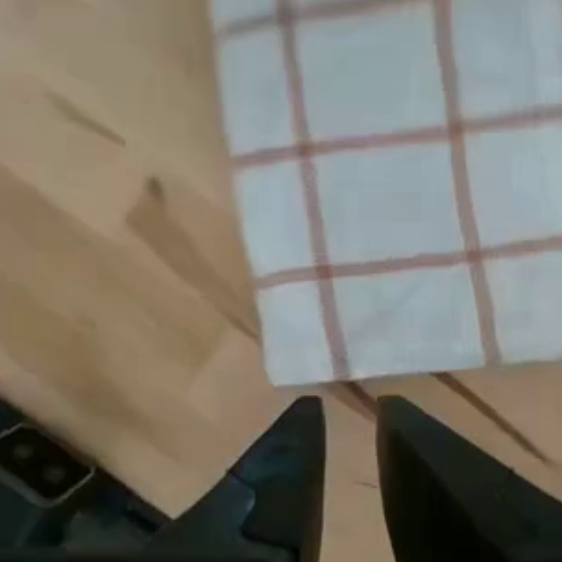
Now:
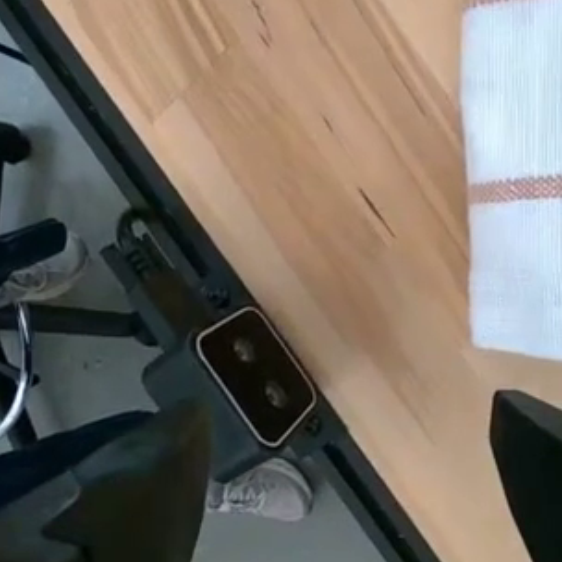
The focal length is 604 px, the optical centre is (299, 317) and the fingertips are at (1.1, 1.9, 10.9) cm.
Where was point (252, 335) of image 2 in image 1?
[29, 441]
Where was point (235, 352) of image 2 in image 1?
[17, 454]
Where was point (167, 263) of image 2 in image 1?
out of view
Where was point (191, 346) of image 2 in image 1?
out of view
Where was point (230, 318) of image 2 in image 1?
[5, 434]
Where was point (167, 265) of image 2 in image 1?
out of view
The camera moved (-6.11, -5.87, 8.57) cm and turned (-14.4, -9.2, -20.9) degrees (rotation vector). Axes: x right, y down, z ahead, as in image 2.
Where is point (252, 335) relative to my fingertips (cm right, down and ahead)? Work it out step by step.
Match in image 1: (29, 441)
Lens distortion: small
Without the rotation = (29, 441) rotated by (14.4, 9.2, 20.9) degrees = (139, 207)
Disparity in y = 207 - 335 = -128 px
Pixels from centre = 207 - 317 = -110 px
Depth = (focal length * move down - pixels from centre * move ahead) / disparity = (604 * (-5.87) - (-110) * 8.57) / (-128) = (-3545.48 - (-942.7)) / (-128) = -2602.78 / (-128) = 20.3 cm
Right of the camera = (x - centre x) * depth / focal length = (252 - 299) * 20.3 / 604 = -1.6 cm
Down from the camera = (y - centre y) * depth / focal length = (335 - 317) * 20.3 / 604 = 0.6 cm
Offset = (right, down, depth) - fingertips = (-1.6, 0.6, 20.3) - (1.1, 1.9, 10.9) = (-2.7, -1.3, 9.4) cm
If I closed now, would that point be between the fingertips? no
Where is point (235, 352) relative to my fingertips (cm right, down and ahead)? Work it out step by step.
Match in image 1: (17, 454)
Lens distortion: small
Without the rotation = (17, 454) rotated by (14.4, 9.2, 20.9) degrees = (126, 214)
Disparity in y = 214 - 352 = -138 px
Pixels from centre = 214 - 317 = -103 px
Depth = (focal length * move down - pixels from centre * move ahead) / disparity = (604 * (-5.87) - (-103) * 8.57) / (-138) = (-3545.48 - (-882.71)) / (-138) = -2662.77 / (-138) = 19.3 cm
Right of the camera = (x - centre x) * depth / focal length = (235 - 299) * 19.3 / 604 = -2.0 cm
Down from the camera = (y - centre y) * depth / focal length = (352 - 317) * 19.3 / 604 = 1.1 cm
Offset = (right, down, depth) - fingertips = (-2.0, 1.1, 19.3) - (1.1, 1.9, 10.9) = (-3.1, -0.8, 8.4) cm
If I closed now, would that point be between the fingertips? no
